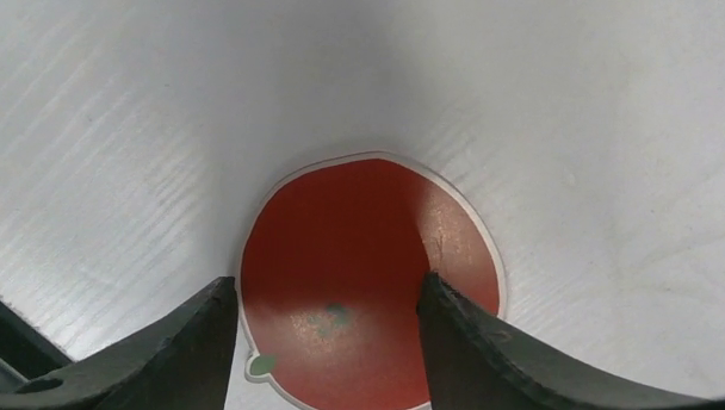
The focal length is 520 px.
> In terms of distance from the camera, does the point at [595, 53] exceed the point at [668, 329]?
1: No 2: Yes
1
> In terms of distance from the camera, does the point at [390, 55] exceed the point at [377, 372]?
1: Yes 2: No
2
> Next, the distance between the red coaster @ [351, 255] and the point at [236, 206].
1: 62 mm 2: 35 mm
2
> Measure the straight-line distance from the point at [390, 55] to the point at [623, 112].
1: 37 mm 2: 21 mm 3: 11 mm 4: 66 mm
4
> Kindly provide the distance between the point at [668, 329] and the point at [163, 124].
1: 628 mm 2: 165 mm 3: 85 mm 4: 322 mm
2
> How far does the point at [623, 112] lie from the point of view of this shot?
1: 144 mm 2: 84 mm
1
> In this image, is the red coaster @ [351, 255] over 220 mm away from the camera?
1: Yes 2: No
2
